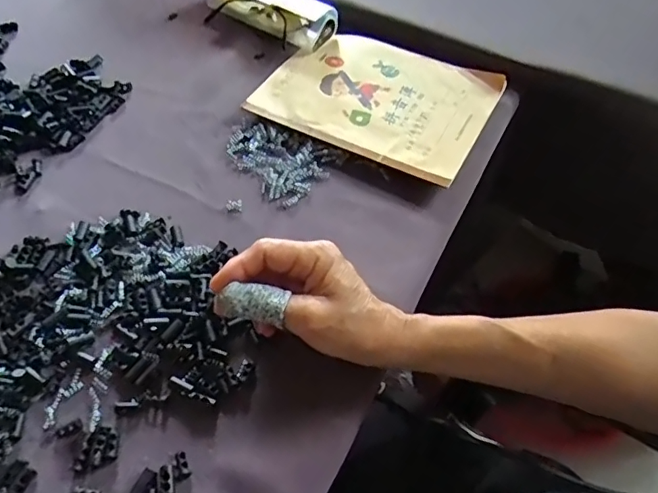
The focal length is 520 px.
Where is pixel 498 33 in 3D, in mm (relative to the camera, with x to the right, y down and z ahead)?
(286, -360, 876)

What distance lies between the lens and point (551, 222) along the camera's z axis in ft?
2.176

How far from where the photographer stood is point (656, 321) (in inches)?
13.46

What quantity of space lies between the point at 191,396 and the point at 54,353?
4.21 inches

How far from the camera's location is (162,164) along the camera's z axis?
47.5cm

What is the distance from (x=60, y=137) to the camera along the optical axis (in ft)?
1.587

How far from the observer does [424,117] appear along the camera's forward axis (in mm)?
477

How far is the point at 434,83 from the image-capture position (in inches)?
19.52

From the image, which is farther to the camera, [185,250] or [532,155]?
[532,155]

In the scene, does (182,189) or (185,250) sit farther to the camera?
(182,189)

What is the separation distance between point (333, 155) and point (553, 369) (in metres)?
0.248

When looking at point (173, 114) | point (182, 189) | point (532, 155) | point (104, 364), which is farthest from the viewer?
point (532, 155)

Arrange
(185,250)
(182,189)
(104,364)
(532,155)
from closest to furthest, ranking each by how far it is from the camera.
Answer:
1. (104,364)
2. (185,250)
3. (182,189)
4. (532,155)

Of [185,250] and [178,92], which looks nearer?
[185,250]

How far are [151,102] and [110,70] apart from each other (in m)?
0.067

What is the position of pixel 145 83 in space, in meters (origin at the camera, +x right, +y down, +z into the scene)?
(-0.186, -0.165, 0.526)

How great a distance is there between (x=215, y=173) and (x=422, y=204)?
185 millimetres

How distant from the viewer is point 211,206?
44.7 cm

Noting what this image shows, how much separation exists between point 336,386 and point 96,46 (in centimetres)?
45.2

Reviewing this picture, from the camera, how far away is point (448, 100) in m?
0.483

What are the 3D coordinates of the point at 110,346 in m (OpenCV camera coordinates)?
(-0.156, 0.071, 0.372)

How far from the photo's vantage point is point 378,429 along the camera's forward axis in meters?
0.427

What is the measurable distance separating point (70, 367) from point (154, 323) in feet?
0.210
